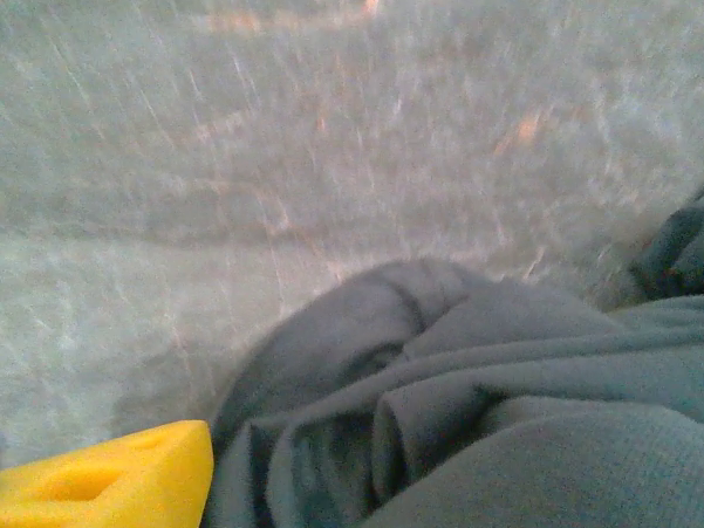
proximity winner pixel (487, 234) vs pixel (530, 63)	Pixel (487, 234)
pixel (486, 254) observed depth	9.3 in
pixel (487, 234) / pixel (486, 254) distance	0.4 in
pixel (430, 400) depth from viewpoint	5.3 in
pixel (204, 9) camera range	8.4 in
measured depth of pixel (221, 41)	8.4 in
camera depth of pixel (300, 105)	8.6 in
